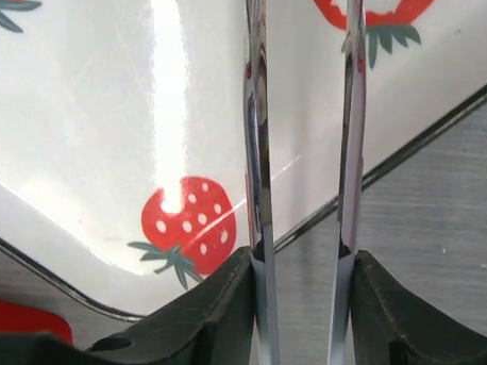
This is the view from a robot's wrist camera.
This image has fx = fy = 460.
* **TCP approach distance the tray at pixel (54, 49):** 7 cm.
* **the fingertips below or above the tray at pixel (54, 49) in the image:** Below.
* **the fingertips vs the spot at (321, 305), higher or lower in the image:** Higher.
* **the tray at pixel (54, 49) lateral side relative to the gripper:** Left.
